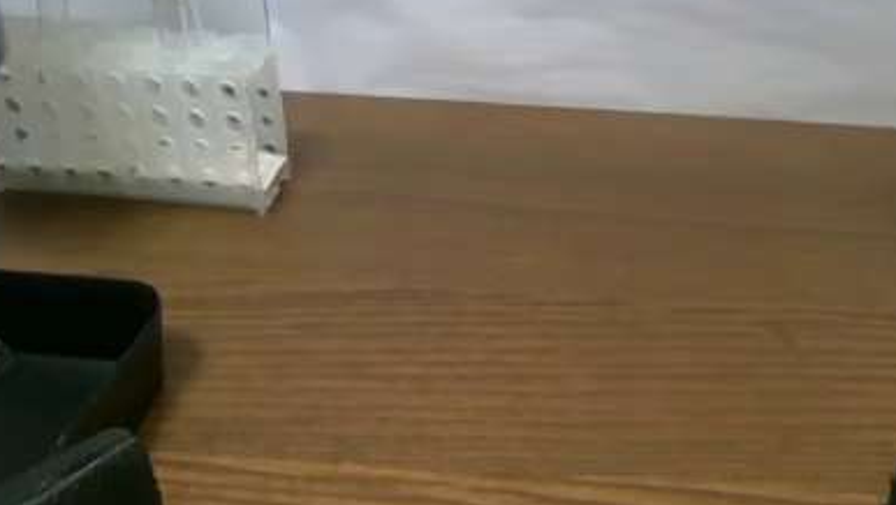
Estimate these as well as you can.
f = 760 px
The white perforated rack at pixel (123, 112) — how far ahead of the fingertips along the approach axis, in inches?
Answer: 14
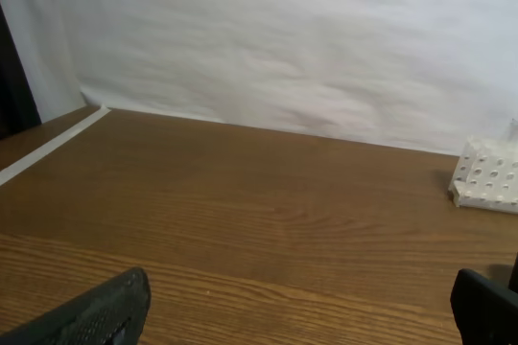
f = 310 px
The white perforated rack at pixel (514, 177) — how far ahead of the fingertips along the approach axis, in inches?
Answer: 13
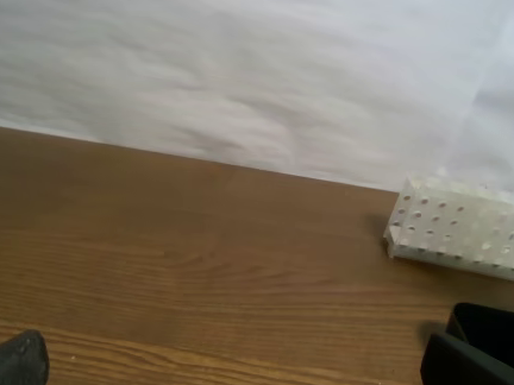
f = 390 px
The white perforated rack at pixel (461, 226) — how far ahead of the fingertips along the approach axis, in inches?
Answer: 14
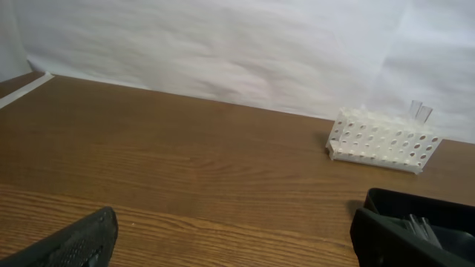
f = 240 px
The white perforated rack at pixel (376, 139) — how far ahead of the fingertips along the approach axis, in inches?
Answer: 13
